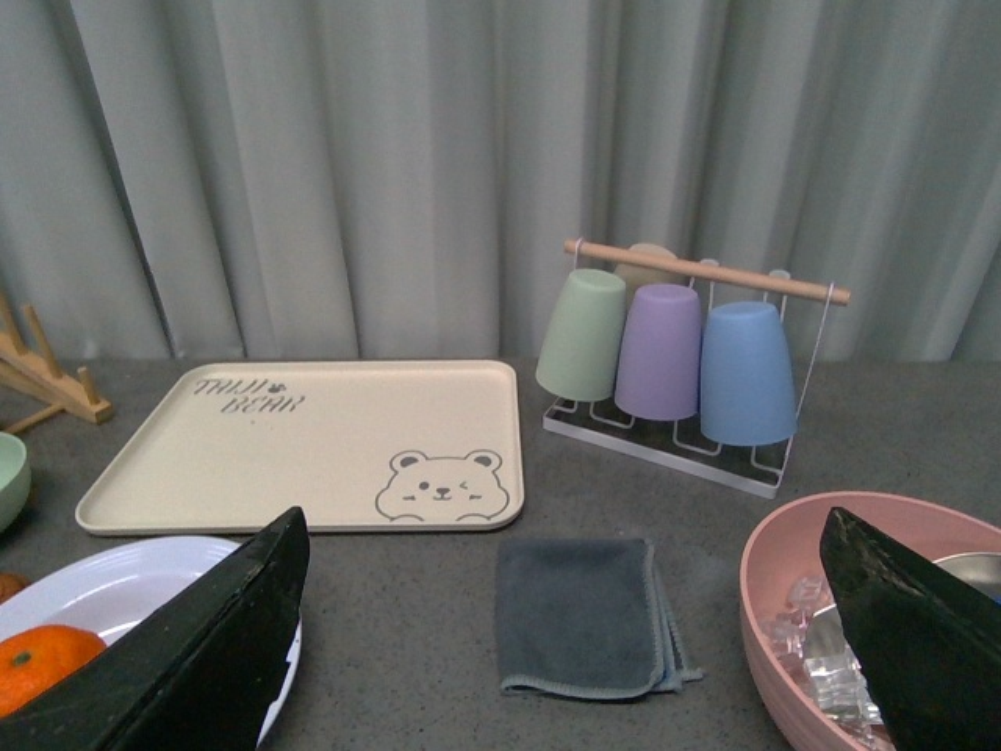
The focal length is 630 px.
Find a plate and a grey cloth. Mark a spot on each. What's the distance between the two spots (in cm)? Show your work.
Plate: at (110, 581), depth ≈ 43.4 cm
Grey cloth: at (582, 615), depth ≈ 43.2 cm
Gap in the image plane ≈ 33.2 cm
Depth gap = 43.4 − 43.2 = 0.2 cm
Straight-line distance = √(gap in the image plane² + depth gap²) = √(33.2² + 0.2²) = 33.2 cm
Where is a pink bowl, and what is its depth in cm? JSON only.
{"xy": [782, 612], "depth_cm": 40.2}
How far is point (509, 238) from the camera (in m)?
0.723
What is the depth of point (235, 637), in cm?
7.7
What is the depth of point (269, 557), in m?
0.084
